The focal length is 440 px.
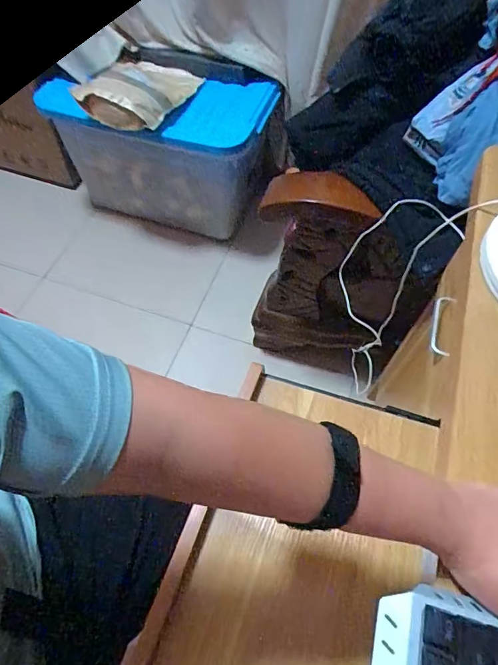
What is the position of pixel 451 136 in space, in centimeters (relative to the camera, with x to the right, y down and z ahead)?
(33.3, -32.1, 71.8)

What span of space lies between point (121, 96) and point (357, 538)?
963 millimetres

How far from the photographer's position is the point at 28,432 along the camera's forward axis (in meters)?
0.216

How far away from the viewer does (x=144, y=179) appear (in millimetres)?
1176

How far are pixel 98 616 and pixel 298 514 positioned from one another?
0.380m

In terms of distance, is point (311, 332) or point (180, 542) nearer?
point (180, 542)

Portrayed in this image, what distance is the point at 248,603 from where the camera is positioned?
437mm

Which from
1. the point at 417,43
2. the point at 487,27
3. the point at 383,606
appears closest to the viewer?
the point at 383,606

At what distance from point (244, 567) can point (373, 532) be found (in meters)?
0.214

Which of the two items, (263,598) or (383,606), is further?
(263,598)

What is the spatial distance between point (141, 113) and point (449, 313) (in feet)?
2.521

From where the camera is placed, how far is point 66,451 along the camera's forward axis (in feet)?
0.732

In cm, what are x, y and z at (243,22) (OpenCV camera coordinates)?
(-1.1, -62.1, 87.8)

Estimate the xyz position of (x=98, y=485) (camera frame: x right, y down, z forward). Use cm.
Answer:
(-8.5, 8.6, 24.6)

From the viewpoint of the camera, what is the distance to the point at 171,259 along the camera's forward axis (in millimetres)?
1372

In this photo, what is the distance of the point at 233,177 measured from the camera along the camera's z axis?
1107 mm

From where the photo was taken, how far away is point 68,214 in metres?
1.413

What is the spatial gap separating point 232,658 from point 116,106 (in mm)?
991

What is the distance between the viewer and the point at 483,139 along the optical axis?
70.0 centimetres

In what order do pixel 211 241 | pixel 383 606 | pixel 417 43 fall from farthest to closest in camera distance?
pixel 211 241, pixel 417 43, pixel 383 606

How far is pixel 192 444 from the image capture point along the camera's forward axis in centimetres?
24.4

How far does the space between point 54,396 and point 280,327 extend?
0.945 m

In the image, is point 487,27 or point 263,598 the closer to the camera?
point 263,598
